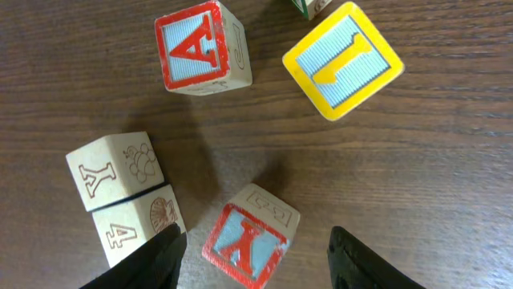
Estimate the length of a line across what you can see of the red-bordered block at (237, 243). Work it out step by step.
True size ≈ 2.9 cm
Edges: (214, 228), (275, 268)
Size in pixels = √((275 − 214)² + (268 − 228)²) = 73 px
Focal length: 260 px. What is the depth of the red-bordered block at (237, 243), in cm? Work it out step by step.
Depth = focal length × true size / size in pixels = 260 × 2.9 / 73 = 10.3 cm
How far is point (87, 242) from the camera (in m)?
0.172
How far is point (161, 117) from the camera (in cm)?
14.6
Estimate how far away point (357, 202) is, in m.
0.122
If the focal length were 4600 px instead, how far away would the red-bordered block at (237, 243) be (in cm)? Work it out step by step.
Depth = focal length × true size / size in pixels = 4600 × 2.9 / 73 = 182.7 cm
